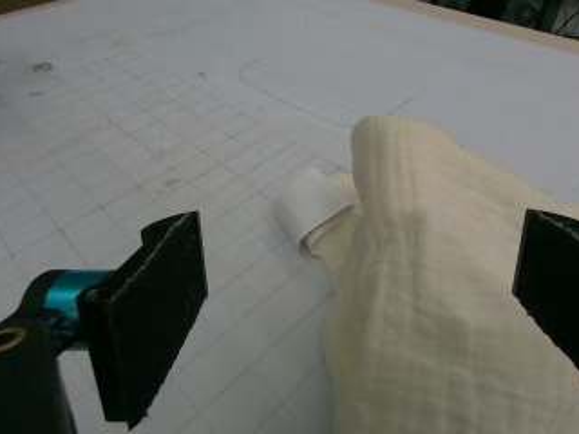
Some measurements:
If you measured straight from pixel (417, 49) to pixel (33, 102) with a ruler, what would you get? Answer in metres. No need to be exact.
roughly 0.33 m
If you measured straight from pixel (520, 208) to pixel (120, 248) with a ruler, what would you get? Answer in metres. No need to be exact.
roughly 0.19 m
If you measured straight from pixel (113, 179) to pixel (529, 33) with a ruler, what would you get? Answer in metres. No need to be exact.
roughly 0.40 m
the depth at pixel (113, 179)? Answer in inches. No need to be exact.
About 10 in from the camera.
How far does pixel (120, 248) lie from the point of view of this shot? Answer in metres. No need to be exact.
That's 0.21 m.
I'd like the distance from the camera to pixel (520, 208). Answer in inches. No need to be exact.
Depth: 6 in.
